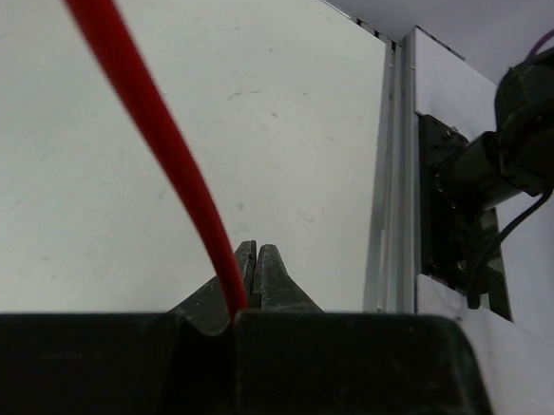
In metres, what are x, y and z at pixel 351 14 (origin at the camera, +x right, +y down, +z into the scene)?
(0.102, -0.266, 0.515)

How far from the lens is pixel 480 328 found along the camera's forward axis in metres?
0.309

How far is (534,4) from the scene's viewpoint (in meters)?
0.481

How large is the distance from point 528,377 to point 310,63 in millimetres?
344

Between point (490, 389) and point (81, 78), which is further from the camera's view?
point (490, 389)

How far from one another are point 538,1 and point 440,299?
1.417ft

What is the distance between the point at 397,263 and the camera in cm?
31.2

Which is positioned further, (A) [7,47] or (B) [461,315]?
(B) [461,315]

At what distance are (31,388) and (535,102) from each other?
0.323m

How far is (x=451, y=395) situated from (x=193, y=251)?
0.672 ft

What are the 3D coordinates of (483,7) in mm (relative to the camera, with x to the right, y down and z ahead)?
(274, -266, 495)

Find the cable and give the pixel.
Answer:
[162,139]

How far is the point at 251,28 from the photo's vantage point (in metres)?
0.360

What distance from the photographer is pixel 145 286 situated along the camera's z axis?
7.96 inches

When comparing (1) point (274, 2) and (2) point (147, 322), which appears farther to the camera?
(1) point (274, 2)

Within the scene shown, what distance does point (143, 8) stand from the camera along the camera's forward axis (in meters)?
0.305

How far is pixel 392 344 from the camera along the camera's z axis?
3.3 centimetres

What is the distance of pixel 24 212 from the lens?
0.191 metres
